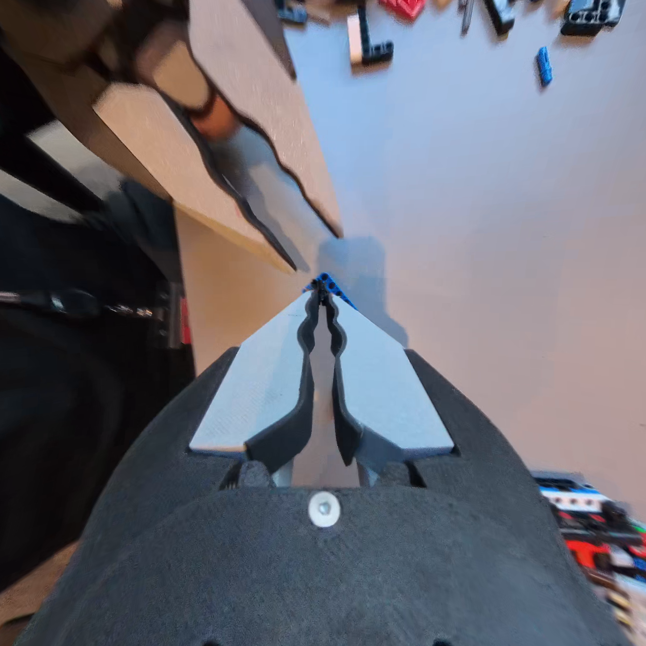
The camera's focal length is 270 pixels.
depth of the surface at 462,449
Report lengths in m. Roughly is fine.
0.06 m, roughly.
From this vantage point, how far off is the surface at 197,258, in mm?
Approximately 215 mm.
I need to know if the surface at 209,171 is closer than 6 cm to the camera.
nope
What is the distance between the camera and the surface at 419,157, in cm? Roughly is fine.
About 19 cm.
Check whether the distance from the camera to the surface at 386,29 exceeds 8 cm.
yep
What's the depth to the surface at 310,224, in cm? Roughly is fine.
Its depth is about 20 cm.
